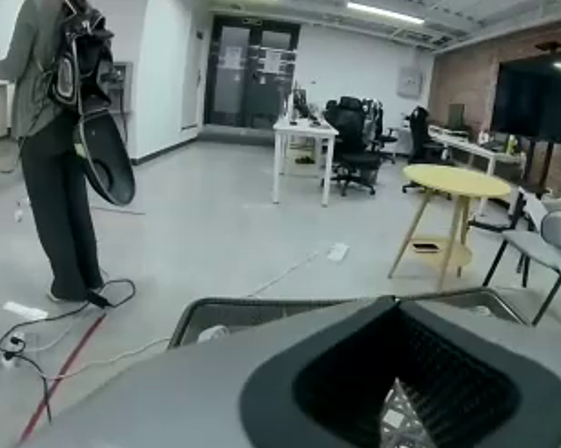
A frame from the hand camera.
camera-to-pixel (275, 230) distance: 2.3 meters
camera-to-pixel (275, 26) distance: 4.6 meters
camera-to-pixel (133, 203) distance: 2.7 meters
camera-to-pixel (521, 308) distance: 1.2 meters
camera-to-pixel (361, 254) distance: 1.9 meters
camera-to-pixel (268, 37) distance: 4.7 meters
